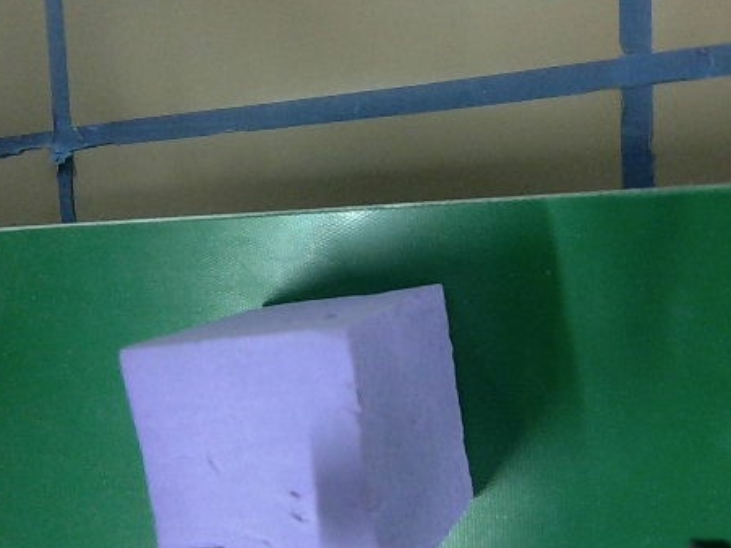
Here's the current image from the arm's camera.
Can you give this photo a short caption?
A pale purple block sits on a green surface, with blue tape lines on the beige area beyond.
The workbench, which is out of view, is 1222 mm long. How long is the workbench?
1222 mm
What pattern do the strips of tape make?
They cross each other to form a grid of straight lines.
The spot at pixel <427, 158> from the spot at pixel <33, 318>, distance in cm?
15.0
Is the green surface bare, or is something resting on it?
Something is resting on it.
